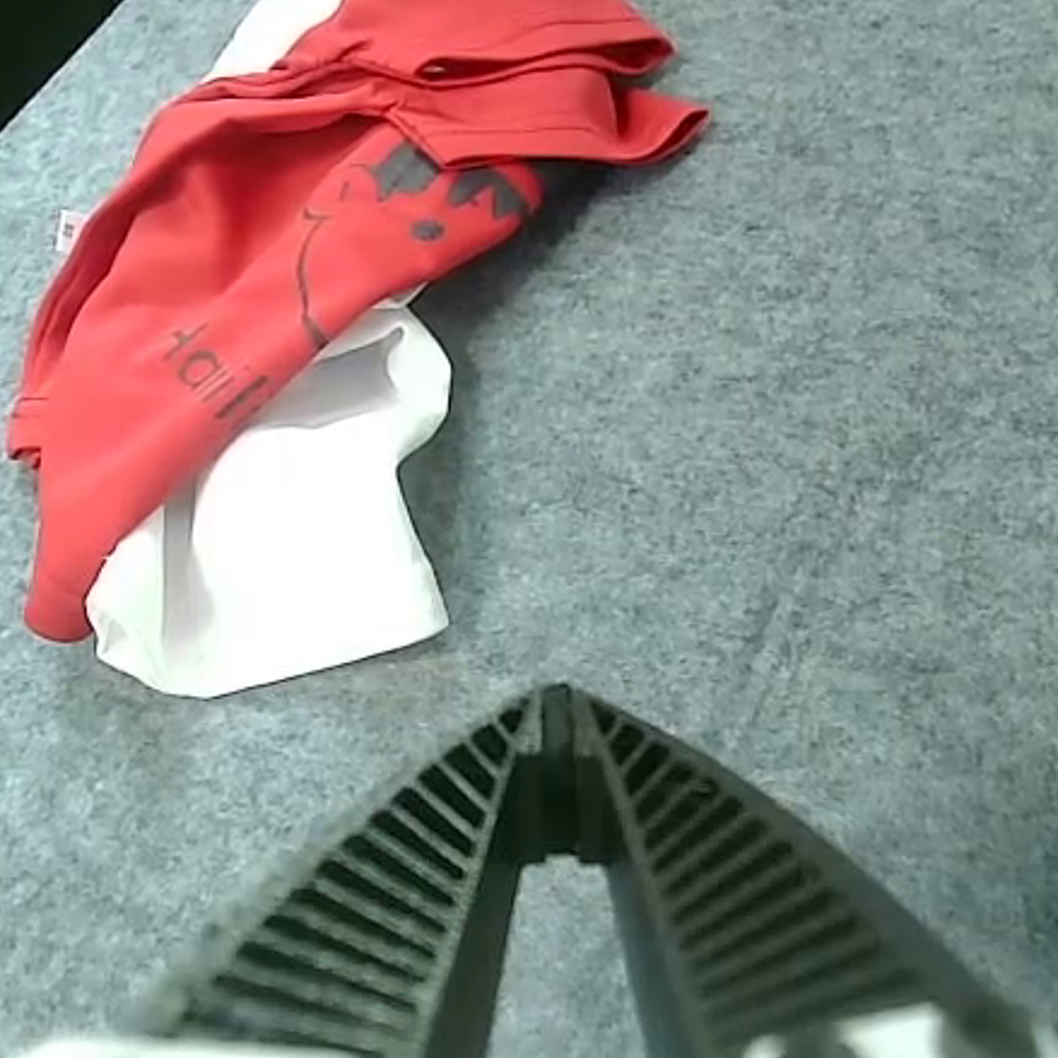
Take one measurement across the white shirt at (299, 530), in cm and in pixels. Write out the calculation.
Real span ≈ 7.6 cm
Edge pixels: (225, 451), (407, 644)
Span in pixels = √((407 - 225)² + (644 - 451)²) = 265 px
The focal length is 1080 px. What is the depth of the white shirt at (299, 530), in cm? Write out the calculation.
Distance = focal length · real span / span in pixels = 1080 · 7.6 / 265 = 31.0 cm
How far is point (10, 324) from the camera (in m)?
0.390
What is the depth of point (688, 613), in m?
0.294
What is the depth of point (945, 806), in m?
0.259
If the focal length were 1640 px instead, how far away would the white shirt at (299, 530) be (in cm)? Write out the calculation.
Distance = focal length · real span / span in pixels = 1640 · 7.6 / 265 = 47.0 cm
